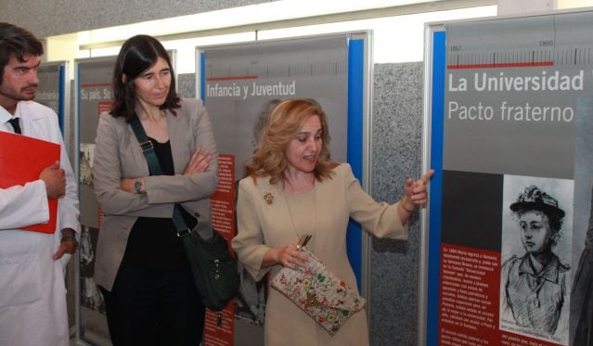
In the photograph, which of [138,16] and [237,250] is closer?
[237,250]

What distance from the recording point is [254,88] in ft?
9.36

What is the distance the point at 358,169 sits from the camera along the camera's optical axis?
8.31 feet

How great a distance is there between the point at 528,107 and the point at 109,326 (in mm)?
1845

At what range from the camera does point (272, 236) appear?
2296 mm

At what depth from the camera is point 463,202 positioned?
2088 mm

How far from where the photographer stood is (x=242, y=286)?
3124 mm

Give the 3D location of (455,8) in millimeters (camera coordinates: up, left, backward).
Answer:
(632, -611, -2535)

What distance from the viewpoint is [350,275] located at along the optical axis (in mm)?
2340

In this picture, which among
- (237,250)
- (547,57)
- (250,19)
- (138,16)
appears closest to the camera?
(547,57)

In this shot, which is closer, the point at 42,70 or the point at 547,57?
the point at 547,57

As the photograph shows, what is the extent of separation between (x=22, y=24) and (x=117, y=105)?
3.18 meters

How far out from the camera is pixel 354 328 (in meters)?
2.28

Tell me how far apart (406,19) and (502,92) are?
824mm

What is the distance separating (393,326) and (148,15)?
7.57 feet

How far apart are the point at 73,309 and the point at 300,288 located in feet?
10.1

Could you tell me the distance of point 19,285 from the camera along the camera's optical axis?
2477mm

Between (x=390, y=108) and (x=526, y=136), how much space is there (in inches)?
33.9

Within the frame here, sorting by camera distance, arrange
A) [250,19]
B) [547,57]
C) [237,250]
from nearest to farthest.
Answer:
1. [547,57]
2. [237,250]
3. [250,19]

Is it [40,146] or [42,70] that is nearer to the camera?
[40,146]

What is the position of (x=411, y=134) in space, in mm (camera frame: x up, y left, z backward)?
(157, -464, -2649)

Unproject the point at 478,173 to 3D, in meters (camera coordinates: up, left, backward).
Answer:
(0.00, -0.57, -2.04)

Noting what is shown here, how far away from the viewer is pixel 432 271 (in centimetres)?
219
